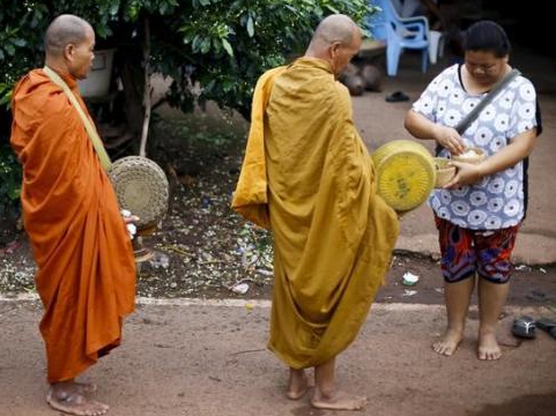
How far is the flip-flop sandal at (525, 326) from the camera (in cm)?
503.5
